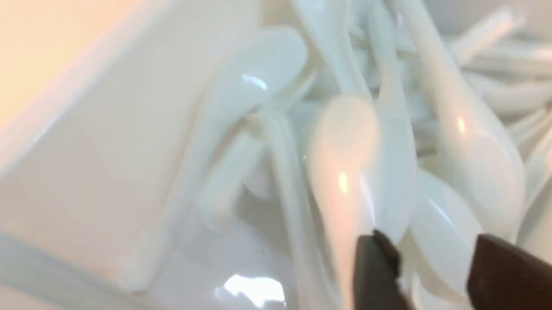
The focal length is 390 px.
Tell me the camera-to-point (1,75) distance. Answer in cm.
20.2 cm
